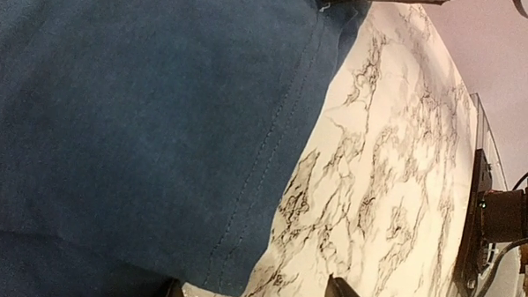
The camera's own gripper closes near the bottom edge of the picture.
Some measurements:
The side of the gripper that the blue cloth seen at column 152, row 63 is on is the left.
Aiming the end effector at the blue cloth seen at column 152, row 63 requires, in the camera image, a move up.
In the gripper's forward direction, the gap from the tips to the blue cloth seen at column 152, row 63 measures 4.8 cm.
